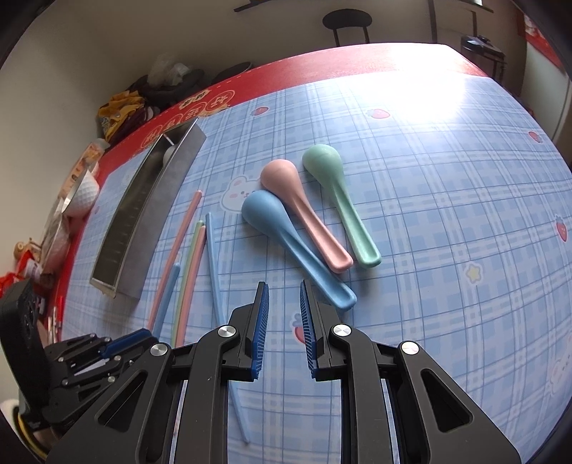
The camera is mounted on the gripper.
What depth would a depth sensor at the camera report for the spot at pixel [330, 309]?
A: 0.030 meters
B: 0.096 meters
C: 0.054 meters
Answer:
B: 0.096 meters
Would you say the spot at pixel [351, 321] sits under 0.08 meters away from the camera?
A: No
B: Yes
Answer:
A: No
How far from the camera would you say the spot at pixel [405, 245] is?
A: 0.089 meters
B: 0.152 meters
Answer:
B: 0.152 meters
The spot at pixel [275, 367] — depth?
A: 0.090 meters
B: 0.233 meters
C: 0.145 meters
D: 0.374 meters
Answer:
C: 0.145 meters
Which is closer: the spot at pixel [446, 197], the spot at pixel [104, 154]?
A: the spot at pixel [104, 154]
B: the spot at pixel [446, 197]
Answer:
B: the spot at pixel [446, 197]
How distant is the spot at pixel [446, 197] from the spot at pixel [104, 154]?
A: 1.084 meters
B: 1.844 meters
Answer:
A: 1.084 meters
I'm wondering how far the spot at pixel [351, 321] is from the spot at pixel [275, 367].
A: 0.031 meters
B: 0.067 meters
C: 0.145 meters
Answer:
B: 0.067 meters
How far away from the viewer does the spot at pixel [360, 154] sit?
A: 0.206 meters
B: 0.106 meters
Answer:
A: 0.206 meters
